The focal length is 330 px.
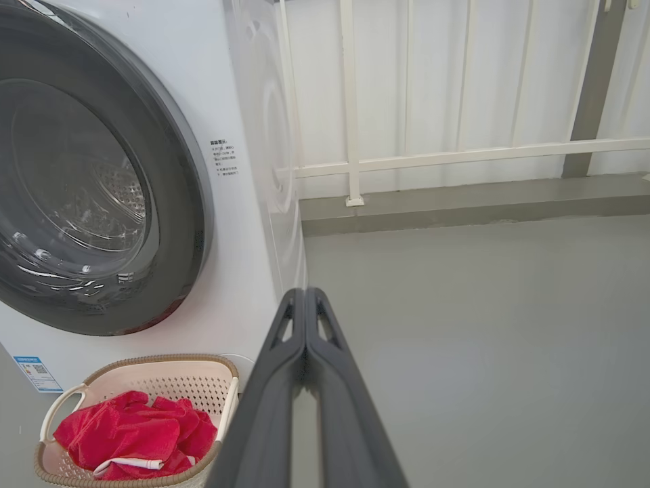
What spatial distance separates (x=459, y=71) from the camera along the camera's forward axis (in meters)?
1.370

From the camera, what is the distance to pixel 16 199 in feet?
1.747

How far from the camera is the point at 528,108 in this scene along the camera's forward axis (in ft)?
4.756

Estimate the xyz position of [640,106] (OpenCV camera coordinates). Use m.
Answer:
(1.213, -0.530, 1.374)

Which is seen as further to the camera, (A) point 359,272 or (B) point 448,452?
(A) point 359,272

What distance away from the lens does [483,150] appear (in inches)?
55.56

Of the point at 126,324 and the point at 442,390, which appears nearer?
the point at 126,324

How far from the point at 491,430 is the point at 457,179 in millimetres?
1203

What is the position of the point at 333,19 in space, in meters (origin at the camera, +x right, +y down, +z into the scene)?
(0.026, -0.827, 1.289)

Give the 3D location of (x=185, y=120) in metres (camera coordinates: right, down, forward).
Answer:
(-0.184, -0.162, 0.430)

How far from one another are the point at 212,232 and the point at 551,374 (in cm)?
72.5

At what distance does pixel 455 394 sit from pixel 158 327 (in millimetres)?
596

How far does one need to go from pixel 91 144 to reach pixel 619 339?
1108 mm

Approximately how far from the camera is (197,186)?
42.5 cm

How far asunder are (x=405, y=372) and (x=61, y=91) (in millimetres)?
784

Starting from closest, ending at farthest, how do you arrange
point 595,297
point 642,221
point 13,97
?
point 13,97
point 595,297
point 642,221

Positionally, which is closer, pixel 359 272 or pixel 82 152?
pixel 82 152

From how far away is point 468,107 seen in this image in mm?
1406

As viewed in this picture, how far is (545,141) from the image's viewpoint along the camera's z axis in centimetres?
150.9

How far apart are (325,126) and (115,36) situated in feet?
3.622

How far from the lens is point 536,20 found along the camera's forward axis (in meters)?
1.203

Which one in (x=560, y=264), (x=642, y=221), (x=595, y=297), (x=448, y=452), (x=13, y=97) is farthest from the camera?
(x=642, y=221)

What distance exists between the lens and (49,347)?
0.613 meters
